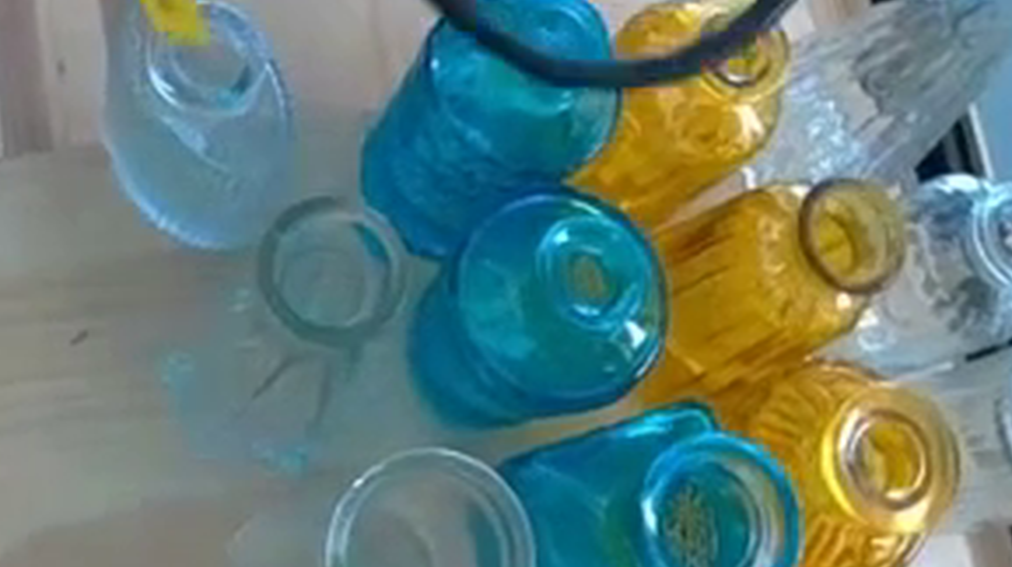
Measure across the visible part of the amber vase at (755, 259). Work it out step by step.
True size ≈ 5.4 cm
Opposite edges: (738, 199), (787, 367)
Size in pixels = √((787 - 738)² + (367 - 199)²) = 175 px
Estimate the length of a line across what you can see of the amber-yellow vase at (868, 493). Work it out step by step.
True size ≈ 6.6 cm
Opposite edges: (807, 365), (902, 563)
Size in pixels = √((902 - 807)² + (563 - 365)²) = 220 px
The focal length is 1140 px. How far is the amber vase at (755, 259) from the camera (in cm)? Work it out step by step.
Distance = focal length × true size / size in pixels = 1140 × 5.4 / 175 = 35.2 cm
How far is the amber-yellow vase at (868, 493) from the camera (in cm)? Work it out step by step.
Distance = focal length × true size / size in pixels = 1140 × 6.6 / 220 = 34.2 cm
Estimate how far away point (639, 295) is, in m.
0.324
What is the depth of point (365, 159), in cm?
40.4
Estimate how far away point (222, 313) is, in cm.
39.0
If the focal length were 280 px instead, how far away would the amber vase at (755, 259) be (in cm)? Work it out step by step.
Distance = focal length × true size / size in pixels = 280 × 5.4 / 175 = 8.6 cm
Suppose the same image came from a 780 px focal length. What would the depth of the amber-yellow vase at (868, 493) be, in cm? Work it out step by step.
Distance = focal length × true size / size in pixels = 780 × 6.6 / 220 = 23.4 cm
